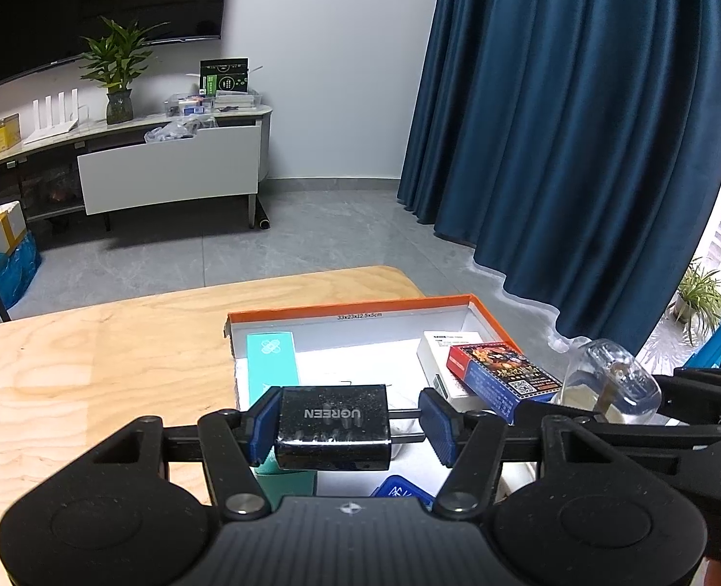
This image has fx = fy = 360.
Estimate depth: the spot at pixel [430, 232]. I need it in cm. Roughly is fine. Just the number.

155

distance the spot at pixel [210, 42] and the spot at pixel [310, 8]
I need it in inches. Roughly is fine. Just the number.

17

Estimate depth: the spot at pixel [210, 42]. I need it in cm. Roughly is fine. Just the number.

111

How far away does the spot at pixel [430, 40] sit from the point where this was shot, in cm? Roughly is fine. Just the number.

130

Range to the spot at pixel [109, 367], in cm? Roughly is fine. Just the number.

26

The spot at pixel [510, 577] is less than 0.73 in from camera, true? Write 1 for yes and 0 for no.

0

